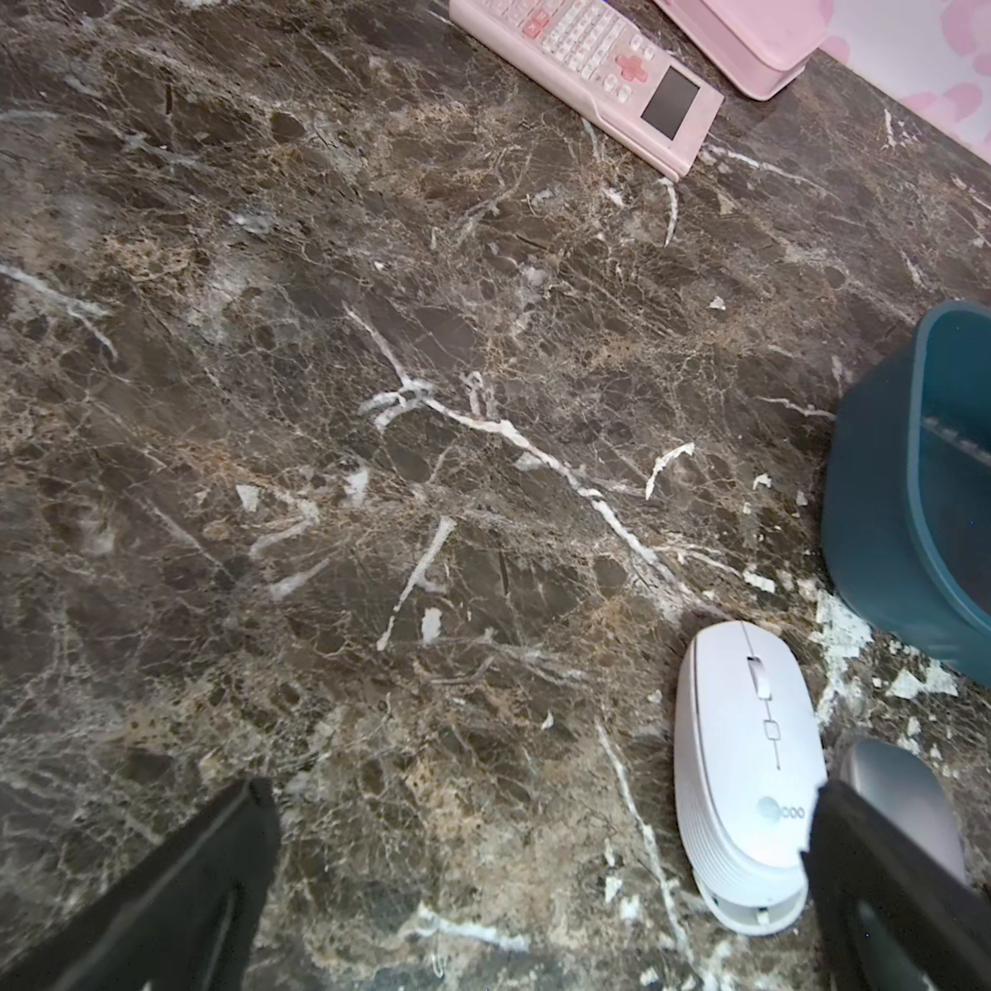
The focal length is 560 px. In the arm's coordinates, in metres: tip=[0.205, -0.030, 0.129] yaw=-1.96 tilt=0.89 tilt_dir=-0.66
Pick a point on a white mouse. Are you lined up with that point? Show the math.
White mouse: at (751, 758)
Going straight down, the gripper lands at: (432, 767)
Error right in the image ≈ 0.116 m
Error up in the image ≈ 0.002 m
Image right, in the arm's axes = (cos(yaw), sin(yaw)) = (cos(-1.96), sin(-1.96)) = (-0.379, -0.925)
Image up, in the arm's axes = (-sin(yaw), cos(yaw)) = (0.925, -0.379)
Move = error right × image right + error up × image up = 0.116 × (-0.379, -0.925) + 0.002 × (0.925, -0.379) = (-0.042, -0.108) m
Target = tip + move = (0.205, -0.030) + (-0.042, -0.108) = (0.163, -0.138) m
Length of the move = √((-0.042)² + (-0.108)²) = 0.116 m
Lined up (within 0.02 m)? 0.116 ≥ 0.02, so no
